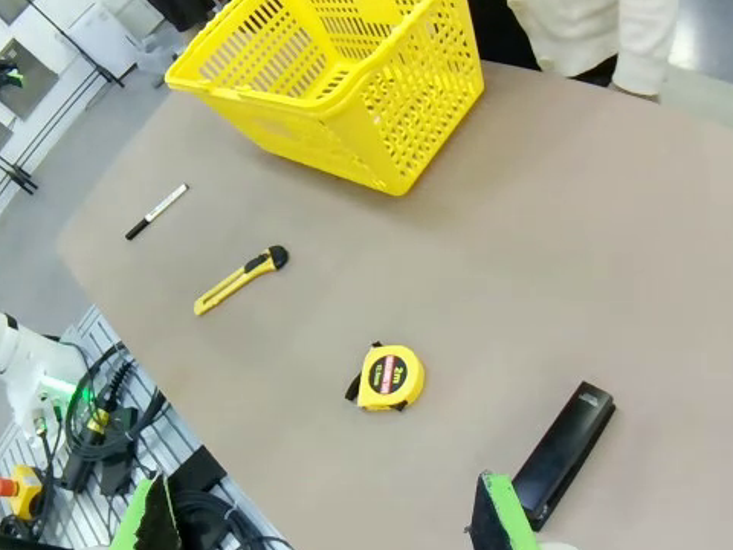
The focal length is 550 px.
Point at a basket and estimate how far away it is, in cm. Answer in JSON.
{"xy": [374, 74], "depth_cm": 46.2}
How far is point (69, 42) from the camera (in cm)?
377.0
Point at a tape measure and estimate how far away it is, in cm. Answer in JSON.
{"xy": [388, 382], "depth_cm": 49.7}
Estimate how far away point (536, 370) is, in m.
0.452
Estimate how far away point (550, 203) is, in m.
0.515
